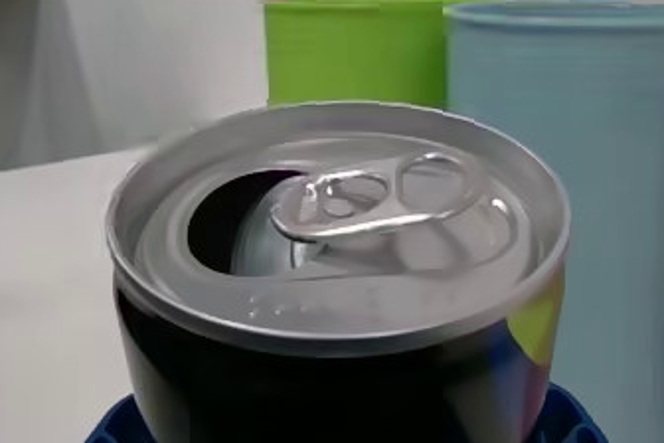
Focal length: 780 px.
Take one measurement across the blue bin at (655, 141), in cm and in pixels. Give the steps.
Real size ≈ 23.9 cm
Edges: (602, 423), (611, 2)
Size in the image = √((611 − 602)² + (423 − 2)²) = 421 px
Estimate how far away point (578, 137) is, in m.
0.343
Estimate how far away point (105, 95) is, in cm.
135.0
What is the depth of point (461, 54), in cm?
38.1
